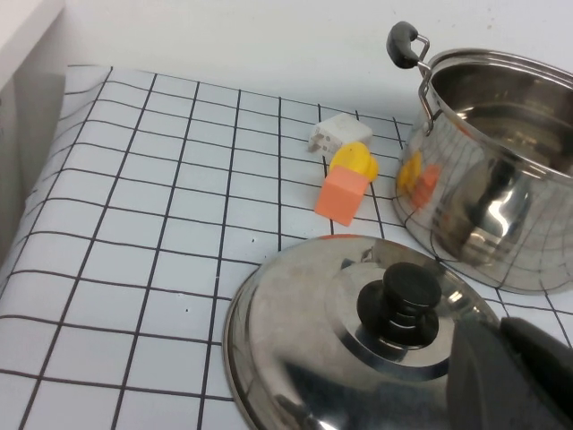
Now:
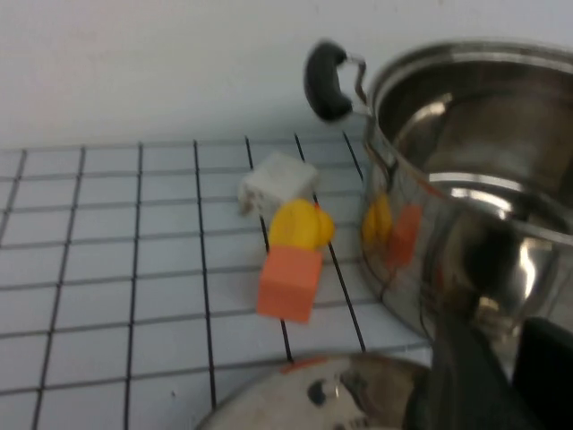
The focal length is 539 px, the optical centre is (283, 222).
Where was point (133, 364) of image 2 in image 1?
[227, 218]
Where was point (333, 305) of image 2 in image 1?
[368, 220]
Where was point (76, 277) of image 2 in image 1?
[190, 161]
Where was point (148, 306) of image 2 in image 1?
[239, 189]
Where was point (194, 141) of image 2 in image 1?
[279, 97]
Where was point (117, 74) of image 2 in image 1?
[238, 31]
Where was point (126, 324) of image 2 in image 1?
[224, 195]
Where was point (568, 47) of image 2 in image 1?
out of view
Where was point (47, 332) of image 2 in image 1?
[171, 187]
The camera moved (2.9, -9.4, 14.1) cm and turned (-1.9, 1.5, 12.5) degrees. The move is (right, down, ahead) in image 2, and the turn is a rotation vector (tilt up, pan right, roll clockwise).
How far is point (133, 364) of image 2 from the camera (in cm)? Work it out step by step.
In image 1: (227, 218)
Lens distortion: small
With the camera's turn undone = (227, 218) rotated by (1.9, -1.5, -12.5) degrees = (211, 214)
Parallax in y = 214 - 364 = -150 px
Pixels from centre = 214 - 222 = -8 px
Depth = (focal length * move down - pixels from centre * move ahead) / parallax = (539 * (-9.4) - (-8) * 14.1) / (-150) = (-5066.6 - (-112.8)) / (-150) = -4953.8 / (-150) = 33.0 cm
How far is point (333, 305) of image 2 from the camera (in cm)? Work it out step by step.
In image 1: (368, 220)
Lens distortion: small
With the camera's turn undone = (368, 220) rotated by (1.9, -1.5, -12.5) degrees = (349, 186)
Parallax in y = 186 - 305 = -119 px
Pixels from centre = 186 - 222 = -36 px
Depth = (focal length * move down - pixels from centre * move ahead) / parallax = (539 * (-9.4) - (-36) * 14.1) / (-119) = (-5066.6 - (-507.6)) / (-119) = -4559 / (-119) = 38.3 cm
